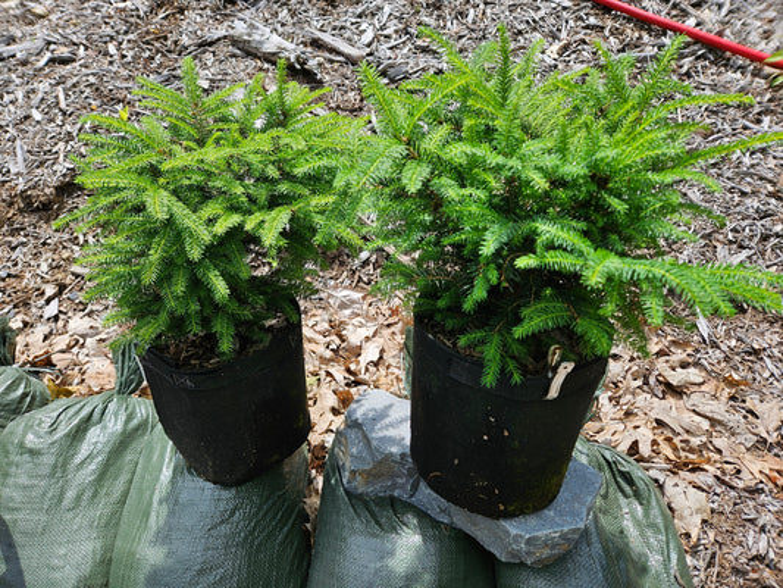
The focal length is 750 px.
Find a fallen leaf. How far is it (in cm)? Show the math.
Location: (686, 506)
Edge pixels: (672, 477), (698, 537)
Apparent size = sqrt((698 - 672)**2 + (537 - 477)**2) = 65 px
Physical size ~ 9.1 cm
Distance = focal length * physical size / apparent size = 750 * 9.1 / 65 = 105.0 cm
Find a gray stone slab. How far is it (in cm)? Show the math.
Location: (398, 478)
Edge pixels: (337, 434), (578, 537)
Apparent size = sqrt((578 - 337)**2 + (537 - 434)**2) = 262 px
Physical size ~ 33.2 cm
Distance = focal length * physical size / apparent size = 750 * 33.2 / 262 = 95.0 cm
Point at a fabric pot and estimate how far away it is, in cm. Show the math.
Location: (492, 431)
Edge pixels: (412, 403), (570, 457)
Apparent size = sqrt((570 - 412)**2 + (457 - 403)**2) = 167 px
Physical size ~ 18.3 cm
Distance = focal length * physical size / apparent size = 750 * 18.3 / 167 = 82.2 cm
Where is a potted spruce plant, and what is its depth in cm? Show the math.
Location: (216, 255)
Edge pixels: (190, 61), (225, 484)
Apparent size = sqrt((225 - 190)**2 + (484 - 61)**2) = 424 px
Physical size ~ 48.4 cm
Distance = focal length * physical size / apparent size = 750 * 48.4 / 424 = 85.6 cm
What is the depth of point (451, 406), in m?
0.811
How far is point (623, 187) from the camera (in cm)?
66.4
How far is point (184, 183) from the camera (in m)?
0.798
